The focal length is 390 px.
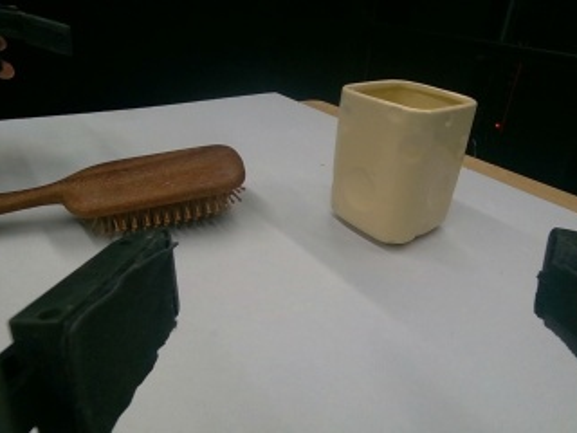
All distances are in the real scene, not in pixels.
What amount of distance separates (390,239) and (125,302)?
0.25m

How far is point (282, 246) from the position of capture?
303 millimetres

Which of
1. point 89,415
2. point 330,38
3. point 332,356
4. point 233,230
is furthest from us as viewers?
point 330,38

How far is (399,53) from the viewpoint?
1.42m

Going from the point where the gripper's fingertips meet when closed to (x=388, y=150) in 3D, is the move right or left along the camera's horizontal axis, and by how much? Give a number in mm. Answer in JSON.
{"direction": "right", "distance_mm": 50}

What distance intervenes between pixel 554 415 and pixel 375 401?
89mm

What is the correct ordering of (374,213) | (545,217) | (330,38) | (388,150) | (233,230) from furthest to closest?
(330,38), (545,217), (233,230), (374,213), (388,150)

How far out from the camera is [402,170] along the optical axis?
264 millimetres

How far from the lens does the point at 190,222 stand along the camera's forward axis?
32.7cm

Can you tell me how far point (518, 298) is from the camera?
256 mm

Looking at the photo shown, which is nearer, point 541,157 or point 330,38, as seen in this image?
point 330,38

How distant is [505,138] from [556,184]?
465 millimetres

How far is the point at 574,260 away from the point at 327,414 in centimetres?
14.6

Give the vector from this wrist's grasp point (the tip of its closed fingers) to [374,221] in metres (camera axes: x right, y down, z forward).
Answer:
(0.047, -0.003, 0.186)

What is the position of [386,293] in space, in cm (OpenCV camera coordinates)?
(6.6, 5.1, 25.9)

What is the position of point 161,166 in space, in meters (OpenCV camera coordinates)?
(-0.095, -0.037, 0.305)

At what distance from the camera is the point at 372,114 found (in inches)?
10.48

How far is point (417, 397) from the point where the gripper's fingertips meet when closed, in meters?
0.13

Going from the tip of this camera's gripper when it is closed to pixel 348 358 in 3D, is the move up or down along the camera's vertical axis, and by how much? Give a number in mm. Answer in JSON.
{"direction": "down", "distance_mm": 71}

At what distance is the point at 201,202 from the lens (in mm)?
305

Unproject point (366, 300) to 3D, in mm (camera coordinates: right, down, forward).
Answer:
(51, 55, 252)

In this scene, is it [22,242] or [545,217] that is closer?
[22,242]

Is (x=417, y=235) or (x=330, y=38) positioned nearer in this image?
(x=417, y=235)

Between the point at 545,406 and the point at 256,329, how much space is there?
0.515 ft

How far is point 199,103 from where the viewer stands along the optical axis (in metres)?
0.63

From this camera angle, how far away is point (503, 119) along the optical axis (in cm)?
189.0

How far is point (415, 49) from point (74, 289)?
155.0 centimetres
